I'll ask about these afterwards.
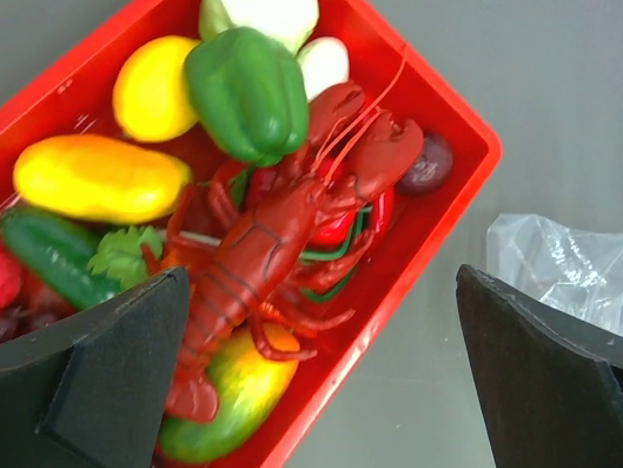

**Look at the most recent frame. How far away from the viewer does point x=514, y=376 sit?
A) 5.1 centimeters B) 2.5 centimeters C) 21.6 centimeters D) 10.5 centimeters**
D

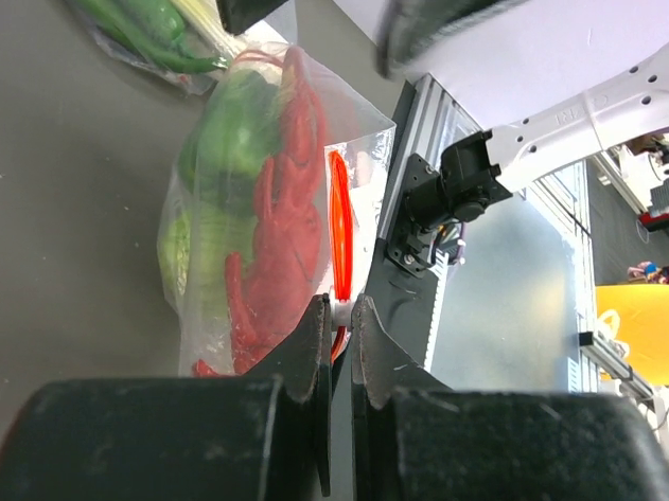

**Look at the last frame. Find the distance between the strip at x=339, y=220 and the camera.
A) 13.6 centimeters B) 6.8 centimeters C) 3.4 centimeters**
A

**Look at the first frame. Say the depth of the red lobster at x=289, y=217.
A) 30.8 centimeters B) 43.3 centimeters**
A

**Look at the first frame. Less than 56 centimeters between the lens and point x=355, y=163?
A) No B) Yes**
B

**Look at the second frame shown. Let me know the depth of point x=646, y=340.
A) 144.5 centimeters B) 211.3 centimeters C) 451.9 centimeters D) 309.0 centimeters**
A

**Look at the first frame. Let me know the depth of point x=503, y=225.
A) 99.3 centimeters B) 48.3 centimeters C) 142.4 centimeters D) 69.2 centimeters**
B

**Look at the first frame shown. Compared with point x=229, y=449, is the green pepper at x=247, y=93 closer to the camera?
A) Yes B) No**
A

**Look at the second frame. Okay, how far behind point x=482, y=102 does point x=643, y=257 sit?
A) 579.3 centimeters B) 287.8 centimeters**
B

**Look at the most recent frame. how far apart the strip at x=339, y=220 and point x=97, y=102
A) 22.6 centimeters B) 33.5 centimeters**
B

